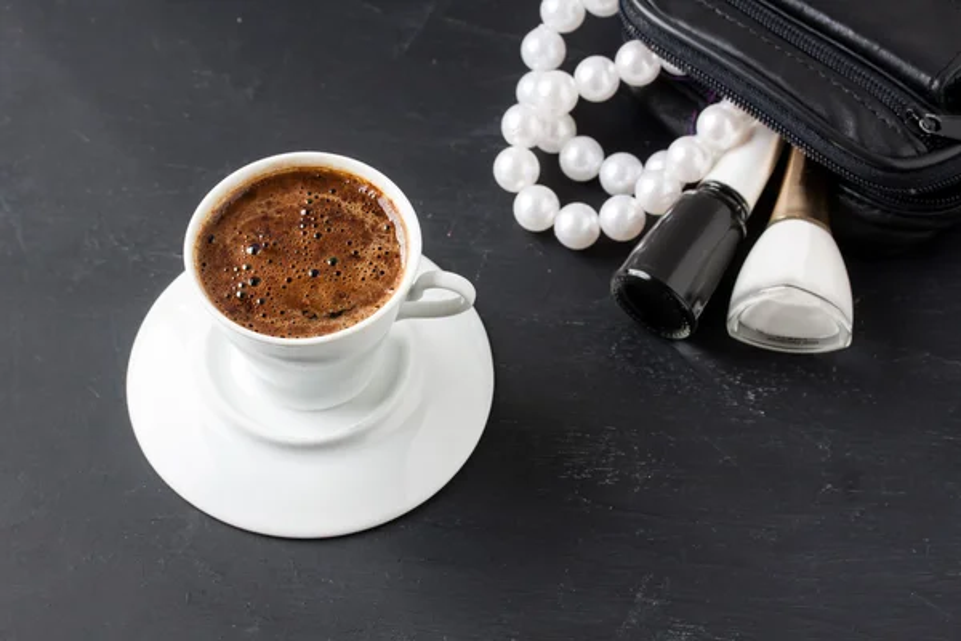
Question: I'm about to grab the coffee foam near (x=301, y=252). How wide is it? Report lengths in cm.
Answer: Approximately 6.1 cm.

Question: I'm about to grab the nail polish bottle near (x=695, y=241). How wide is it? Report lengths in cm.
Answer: Approximately 2.6 cm.

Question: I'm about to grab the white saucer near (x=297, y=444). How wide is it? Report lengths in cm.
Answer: Approximately 10.7 cm.

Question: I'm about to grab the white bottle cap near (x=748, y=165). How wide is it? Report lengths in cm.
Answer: Approximately 1.5 cm.

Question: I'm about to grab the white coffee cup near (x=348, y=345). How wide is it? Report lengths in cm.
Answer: Approximately 7.3 cm.

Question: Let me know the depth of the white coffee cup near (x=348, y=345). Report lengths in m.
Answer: Depth: 0.505 m.

